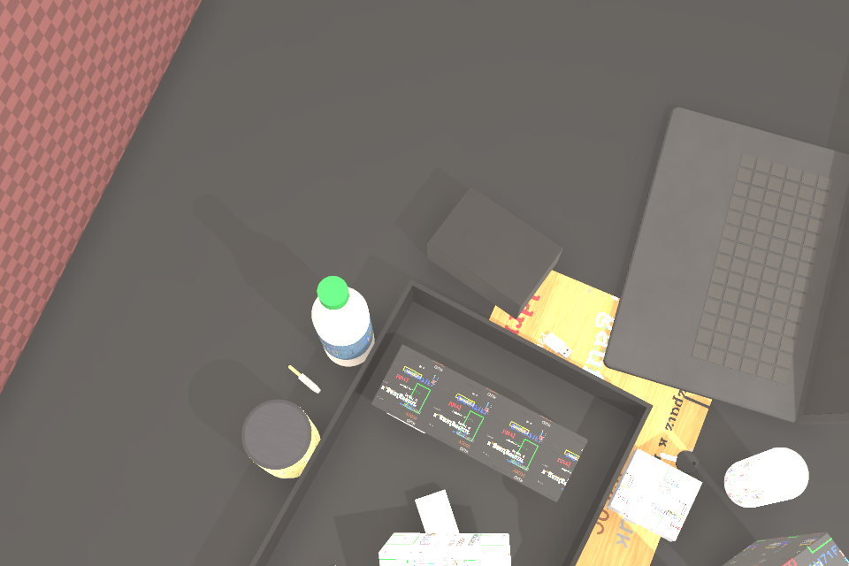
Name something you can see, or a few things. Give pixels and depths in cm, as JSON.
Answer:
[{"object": "box", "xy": [479, 423], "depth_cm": 114.2}]

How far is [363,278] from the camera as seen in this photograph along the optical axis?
1294mm

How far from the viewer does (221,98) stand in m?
1.356

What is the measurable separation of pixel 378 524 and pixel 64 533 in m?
0.353

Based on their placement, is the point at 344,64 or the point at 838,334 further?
the point at 344,64

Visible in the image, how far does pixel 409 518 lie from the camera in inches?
47.84

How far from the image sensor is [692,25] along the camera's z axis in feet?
4.534

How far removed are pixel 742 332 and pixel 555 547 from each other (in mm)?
331

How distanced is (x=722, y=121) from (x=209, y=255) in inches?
25.47

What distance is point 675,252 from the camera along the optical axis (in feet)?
4.224

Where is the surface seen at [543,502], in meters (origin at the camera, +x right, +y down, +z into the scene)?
(0.134, 0.247, 1.219)

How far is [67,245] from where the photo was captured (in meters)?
1.283

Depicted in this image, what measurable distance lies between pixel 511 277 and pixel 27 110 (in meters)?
0.541

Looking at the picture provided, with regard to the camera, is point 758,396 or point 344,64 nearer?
point 758,396

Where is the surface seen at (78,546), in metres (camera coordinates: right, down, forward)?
(-0.388, 0.295, 1.213)

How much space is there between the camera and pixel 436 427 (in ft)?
3.764

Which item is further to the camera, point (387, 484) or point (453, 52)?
point (453, 52)

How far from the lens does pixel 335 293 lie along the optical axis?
1.050 meters
